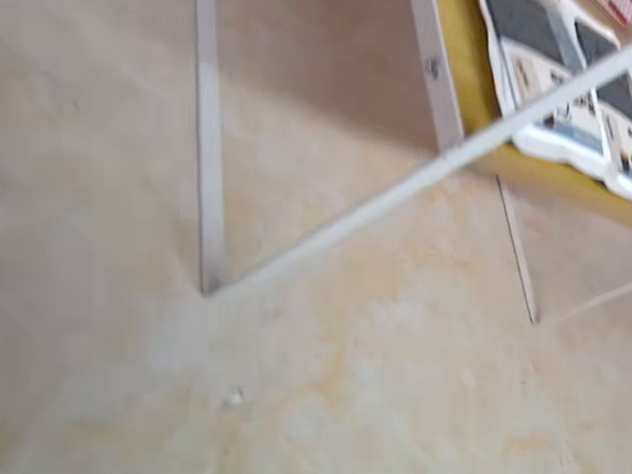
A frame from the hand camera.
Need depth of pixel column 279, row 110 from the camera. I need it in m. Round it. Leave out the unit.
0.42
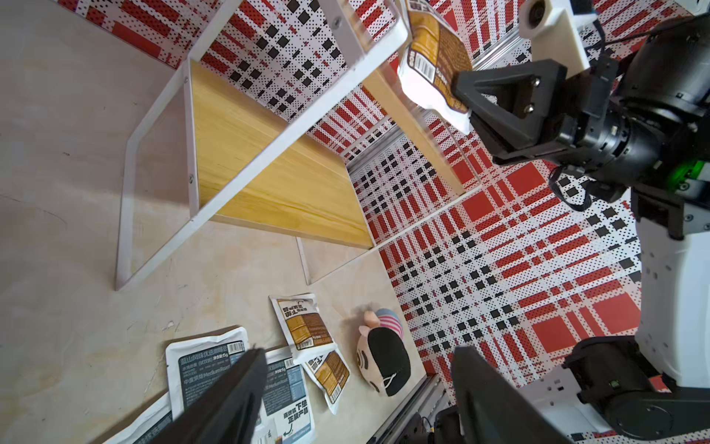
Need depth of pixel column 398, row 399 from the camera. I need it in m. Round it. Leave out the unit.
0.56
